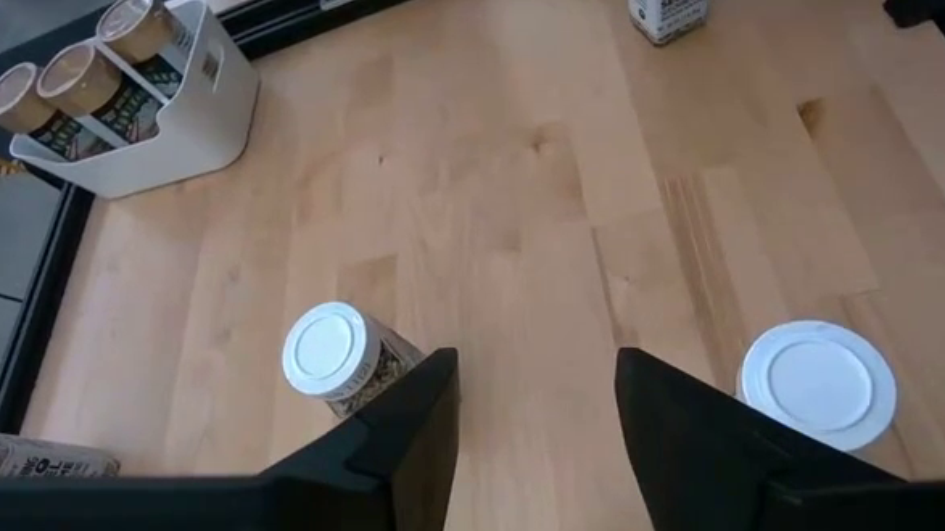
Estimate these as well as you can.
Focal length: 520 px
remaining end effector advance to the white-lidded jar at 813,377: 5.1 centimetres
gripper lateral delta to the white-lidded jar at 813,377: right: 9.5 centimetres
